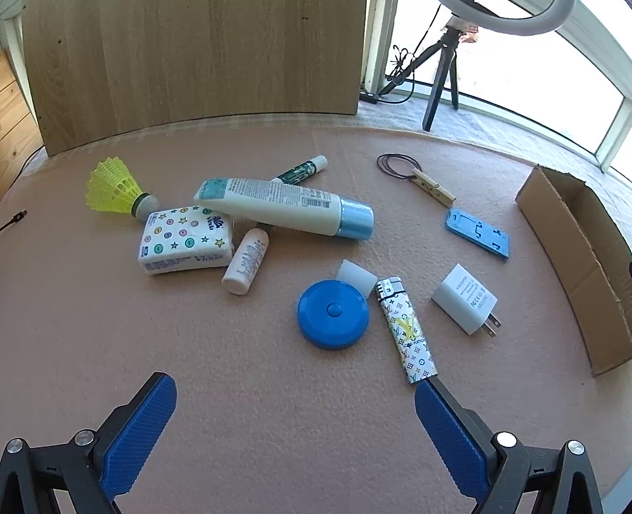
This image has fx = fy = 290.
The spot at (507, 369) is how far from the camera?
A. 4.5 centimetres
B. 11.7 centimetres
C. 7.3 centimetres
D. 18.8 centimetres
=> D. 18.8 centimetres
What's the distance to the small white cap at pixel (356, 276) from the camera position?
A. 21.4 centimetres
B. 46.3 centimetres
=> A. 21.4 centimetres
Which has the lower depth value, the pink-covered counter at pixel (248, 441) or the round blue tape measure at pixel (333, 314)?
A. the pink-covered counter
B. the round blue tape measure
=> A. the pink-covered counter
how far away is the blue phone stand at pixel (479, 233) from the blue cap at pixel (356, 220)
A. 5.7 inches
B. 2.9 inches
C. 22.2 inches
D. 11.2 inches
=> A. 5.7 inches
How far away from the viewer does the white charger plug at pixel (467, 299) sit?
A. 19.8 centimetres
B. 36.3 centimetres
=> A. 19.8 centimetres
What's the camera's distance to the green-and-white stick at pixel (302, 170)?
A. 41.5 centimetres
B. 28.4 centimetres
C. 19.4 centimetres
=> B. 28.4 centimetres
